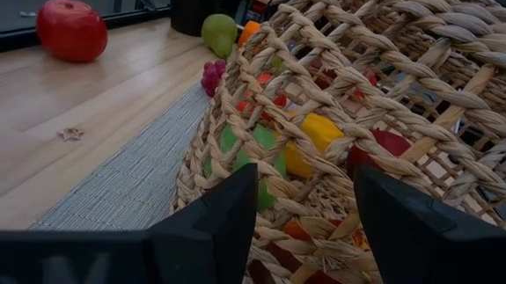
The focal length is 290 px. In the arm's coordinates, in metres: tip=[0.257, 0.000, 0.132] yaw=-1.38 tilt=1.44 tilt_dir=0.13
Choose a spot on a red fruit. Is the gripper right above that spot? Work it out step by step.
Red fruit: at (71, 25)
Going straight down, the gripper lands at: (273, 244)
Gap right in the image ≈ -0.271 m
Gap up in the image ≈ 0.298 m
Image right, in the arm's axes = (cos(yaw), sin(yaw)) = (cos(-1.38), sin(-1.38)) = (0.190, -0.982)
Image up, in the arm's axes = (-sin(yaw), cos(yaw)) = (0.982, 0.190)
Move = gap right * image right + gap up * image up = -0.271 * (0.190, -0.982) + 0.298 * (0.982, 0.190) = (0.241, 0.323) m
Goal = tip + move = (0.257, 0.000) + (0.241, 0.323) = (0.498, 0.323) m
Distance to move = sqrt(0.241^2 + 0.323^2) = 0.403 m
Lined up (within 0.02 m)? 0.403 >= 0.02, so no
